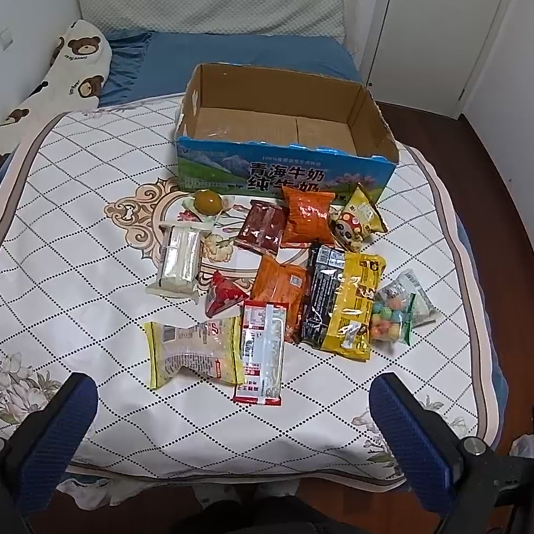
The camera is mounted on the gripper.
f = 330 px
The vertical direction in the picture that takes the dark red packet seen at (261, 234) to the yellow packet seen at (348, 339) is down.
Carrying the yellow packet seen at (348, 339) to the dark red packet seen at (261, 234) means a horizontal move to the left in the frame.
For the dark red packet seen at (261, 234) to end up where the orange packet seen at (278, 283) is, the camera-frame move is 2 centimeters to the right, 7 centimeters down and 3 centimeters back.
